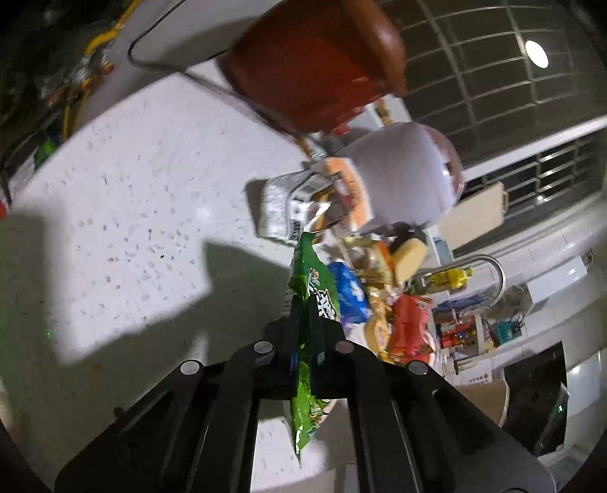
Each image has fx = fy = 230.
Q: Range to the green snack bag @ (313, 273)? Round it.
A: 5 in
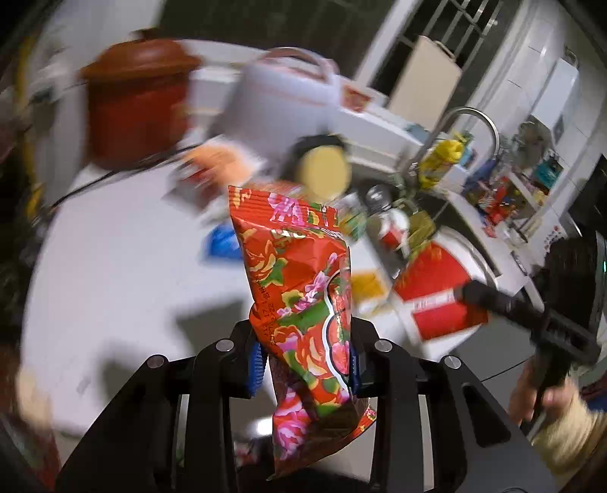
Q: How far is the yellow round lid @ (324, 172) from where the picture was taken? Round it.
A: 14 in
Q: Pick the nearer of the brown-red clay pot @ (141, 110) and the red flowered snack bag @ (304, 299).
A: the red flowered snack bag
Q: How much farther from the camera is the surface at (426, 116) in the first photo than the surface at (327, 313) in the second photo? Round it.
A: 23 in
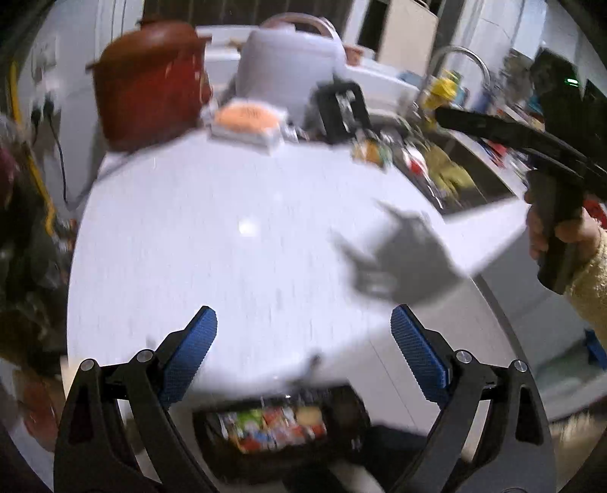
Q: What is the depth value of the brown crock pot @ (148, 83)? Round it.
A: 8 in
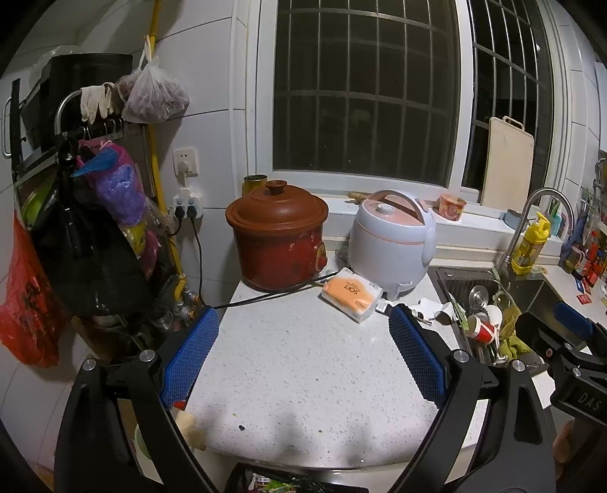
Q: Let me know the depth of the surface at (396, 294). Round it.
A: 20 in
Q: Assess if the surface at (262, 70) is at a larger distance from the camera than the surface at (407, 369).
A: yes
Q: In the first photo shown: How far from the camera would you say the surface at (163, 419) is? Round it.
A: 2 in
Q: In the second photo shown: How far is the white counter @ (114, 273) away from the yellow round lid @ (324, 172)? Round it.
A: 13 in
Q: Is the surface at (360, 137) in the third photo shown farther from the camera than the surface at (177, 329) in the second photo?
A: yes
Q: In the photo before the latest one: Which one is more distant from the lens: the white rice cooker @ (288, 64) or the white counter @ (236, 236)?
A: the white rice cooker
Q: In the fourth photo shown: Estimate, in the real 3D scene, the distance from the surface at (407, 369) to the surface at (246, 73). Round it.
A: 34 in
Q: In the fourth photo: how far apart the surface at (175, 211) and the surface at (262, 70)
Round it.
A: 20 in
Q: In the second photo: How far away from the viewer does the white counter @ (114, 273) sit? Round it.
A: 8 in
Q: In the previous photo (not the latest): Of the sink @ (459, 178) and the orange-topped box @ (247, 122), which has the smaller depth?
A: the orange-topped box
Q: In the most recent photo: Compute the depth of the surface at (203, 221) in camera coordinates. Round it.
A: 28 in
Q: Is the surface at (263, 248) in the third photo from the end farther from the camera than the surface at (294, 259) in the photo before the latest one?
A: no
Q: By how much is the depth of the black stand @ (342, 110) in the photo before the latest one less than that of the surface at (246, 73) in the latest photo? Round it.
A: 8 in
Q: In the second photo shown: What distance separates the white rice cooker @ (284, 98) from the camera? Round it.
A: 12 in
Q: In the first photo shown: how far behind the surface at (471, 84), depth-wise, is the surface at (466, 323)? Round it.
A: 24 in
